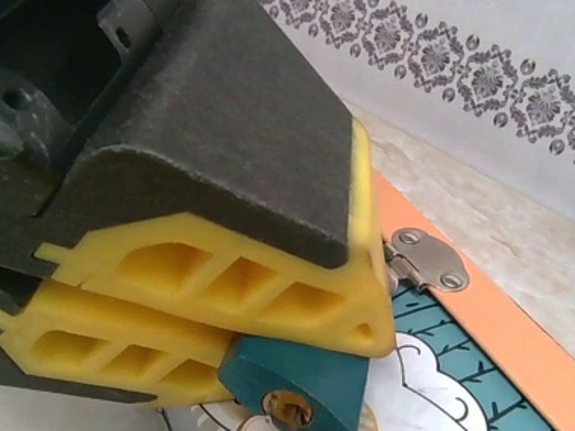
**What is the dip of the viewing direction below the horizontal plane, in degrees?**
approximately 30°

